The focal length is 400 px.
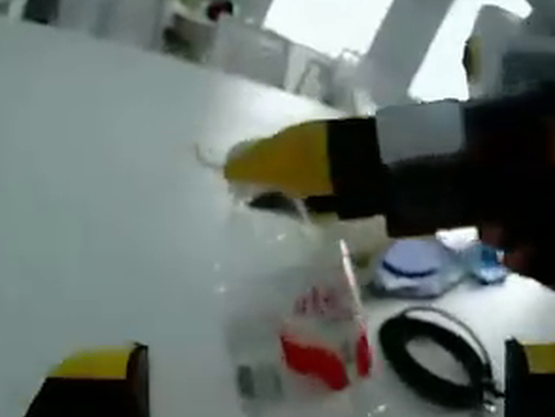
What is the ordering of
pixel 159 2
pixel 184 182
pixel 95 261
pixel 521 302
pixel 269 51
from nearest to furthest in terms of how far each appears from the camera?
pixel 95 261 → pixel 184 182 → pixel 521 302 → pixel 159 2 → pixel 269 51

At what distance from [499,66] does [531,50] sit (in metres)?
0.02

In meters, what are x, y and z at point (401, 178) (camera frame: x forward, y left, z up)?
(0.139, -0.044, 0.011)

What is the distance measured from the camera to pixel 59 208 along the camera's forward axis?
27.9cm

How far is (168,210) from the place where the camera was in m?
0.35

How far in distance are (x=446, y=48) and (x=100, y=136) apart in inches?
114.36

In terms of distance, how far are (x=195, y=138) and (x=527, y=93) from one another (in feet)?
1.50

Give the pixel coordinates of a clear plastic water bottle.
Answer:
(306,374)

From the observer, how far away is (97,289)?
0.23 m

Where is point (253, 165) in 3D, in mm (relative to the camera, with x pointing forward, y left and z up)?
(163, 10, 18)

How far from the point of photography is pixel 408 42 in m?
2.92

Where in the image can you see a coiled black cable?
[433, 363]

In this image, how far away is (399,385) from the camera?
26.4cm

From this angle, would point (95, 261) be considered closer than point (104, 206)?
Yes

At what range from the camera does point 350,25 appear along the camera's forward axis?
342.0cm

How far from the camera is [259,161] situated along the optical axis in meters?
0.16

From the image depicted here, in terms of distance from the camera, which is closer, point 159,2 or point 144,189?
point 144,189

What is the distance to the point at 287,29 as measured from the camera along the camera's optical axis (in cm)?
406.6

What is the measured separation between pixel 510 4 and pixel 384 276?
2.85 metres
